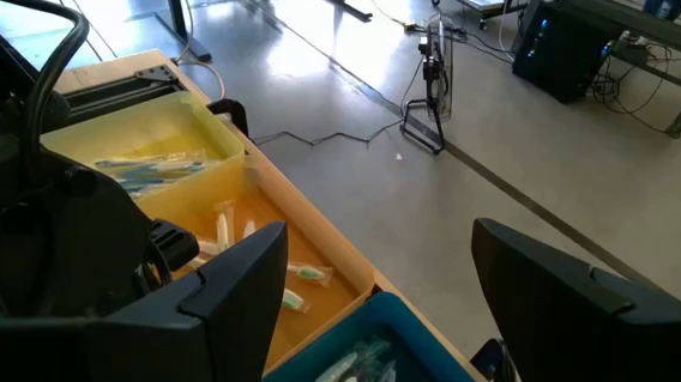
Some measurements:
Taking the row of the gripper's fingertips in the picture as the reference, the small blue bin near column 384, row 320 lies below it.
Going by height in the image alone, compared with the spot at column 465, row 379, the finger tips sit higher.
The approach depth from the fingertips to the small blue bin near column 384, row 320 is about 23 cm.
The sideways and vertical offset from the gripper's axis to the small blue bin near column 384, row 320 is 2 cm to the right and 24 cm down.
